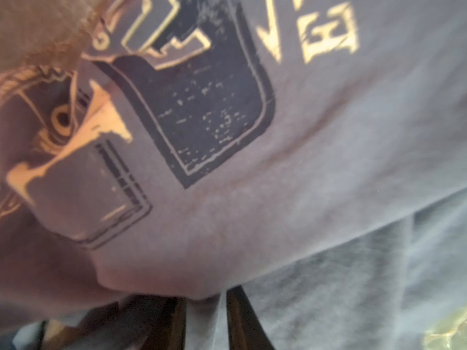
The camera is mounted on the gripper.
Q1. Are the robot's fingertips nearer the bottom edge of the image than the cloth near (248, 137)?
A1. Yes

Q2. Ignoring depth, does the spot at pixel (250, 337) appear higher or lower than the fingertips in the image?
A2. Lower

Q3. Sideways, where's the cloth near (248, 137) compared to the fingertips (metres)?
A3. Right 0.019 metres

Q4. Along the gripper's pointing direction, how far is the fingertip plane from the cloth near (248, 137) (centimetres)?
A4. 1.9 centimetres

